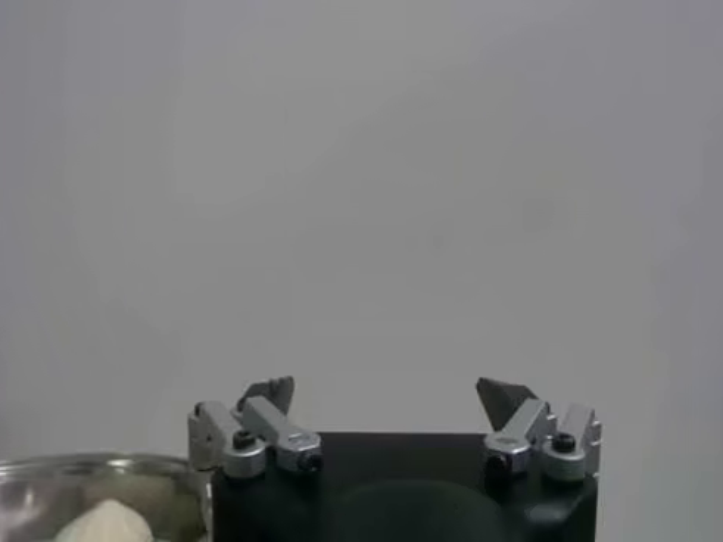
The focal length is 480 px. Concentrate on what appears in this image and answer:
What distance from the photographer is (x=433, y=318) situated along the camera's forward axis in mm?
596

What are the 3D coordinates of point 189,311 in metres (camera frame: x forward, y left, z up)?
(0.712, 0.254, -0.060)

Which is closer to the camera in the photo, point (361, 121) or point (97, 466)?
point (97, 466)

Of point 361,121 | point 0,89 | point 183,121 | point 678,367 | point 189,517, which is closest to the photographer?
point 189,517

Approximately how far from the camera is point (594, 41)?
590 millimetres

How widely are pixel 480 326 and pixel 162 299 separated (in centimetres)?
46.7

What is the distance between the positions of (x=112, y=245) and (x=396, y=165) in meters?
0.46

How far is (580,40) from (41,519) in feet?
2.50

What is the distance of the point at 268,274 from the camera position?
67.5 centimetres

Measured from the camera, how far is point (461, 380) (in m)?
0.59

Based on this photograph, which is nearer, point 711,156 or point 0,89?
point 711,156

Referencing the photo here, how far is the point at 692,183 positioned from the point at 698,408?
25.5cm

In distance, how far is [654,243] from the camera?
0.55 m

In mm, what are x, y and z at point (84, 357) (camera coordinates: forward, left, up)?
(761, 439, -136)

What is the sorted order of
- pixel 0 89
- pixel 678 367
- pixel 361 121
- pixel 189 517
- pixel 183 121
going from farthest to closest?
pixel 0 89 > pixel 183 121 > pixel 361 121 > pixel 678 367 > pixel 189 517

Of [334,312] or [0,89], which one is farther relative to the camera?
[0,89]

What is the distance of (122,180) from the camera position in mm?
743

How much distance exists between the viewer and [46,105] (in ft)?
2.59

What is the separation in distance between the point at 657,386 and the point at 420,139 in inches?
15.97

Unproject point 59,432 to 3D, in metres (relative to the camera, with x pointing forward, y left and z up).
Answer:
(0.766, 0.483, -0.257)

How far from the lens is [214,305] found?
0.70 metres

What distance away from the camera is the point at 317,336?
2.112 feet

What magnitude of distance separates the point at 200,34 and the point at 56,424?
652 mm
